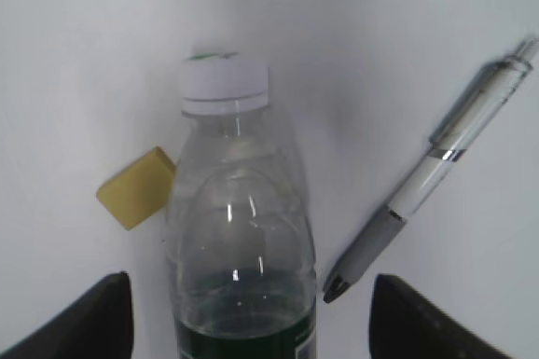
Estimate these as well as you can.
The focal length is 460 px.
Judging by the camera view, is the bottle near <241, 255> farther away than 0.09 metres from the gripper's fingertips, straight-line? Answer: No.
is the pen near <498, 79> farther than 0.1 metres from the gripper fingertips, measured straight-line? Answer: Yes.
